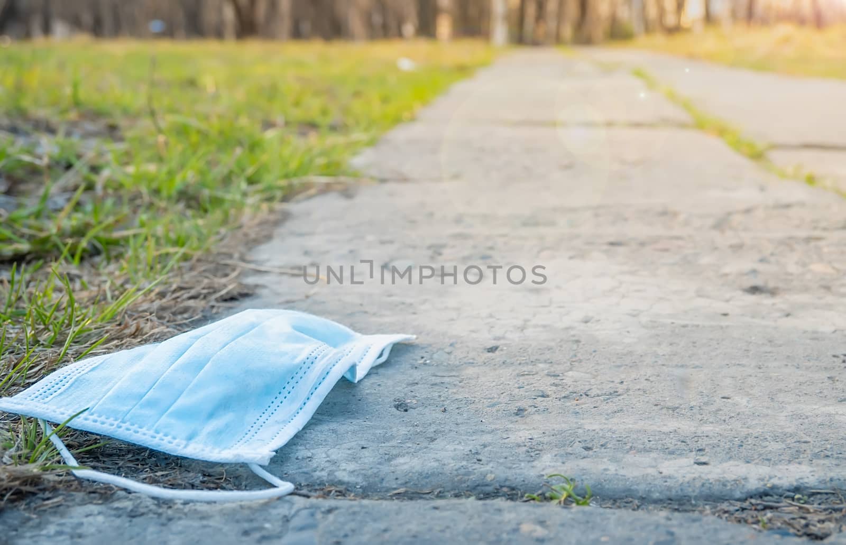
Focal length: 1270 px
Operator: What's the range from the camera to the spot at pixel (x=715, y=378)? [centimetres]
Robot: That's 52.5cm.
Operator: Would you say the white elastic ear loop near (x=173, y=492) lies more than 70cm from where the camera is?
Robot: no
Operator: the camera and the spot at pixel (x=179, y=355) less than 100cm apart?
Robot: yes
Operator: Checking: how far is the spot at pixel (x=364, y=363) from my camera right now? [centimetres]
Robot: I'd estimate 53.3cm.
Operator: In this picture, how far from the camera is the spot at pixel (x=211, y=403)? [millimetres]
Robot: Somewhere near 500mm.
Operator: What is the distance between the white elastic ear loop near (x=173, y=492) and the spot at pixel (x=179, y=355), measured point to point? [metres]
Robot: Around 0.076m.
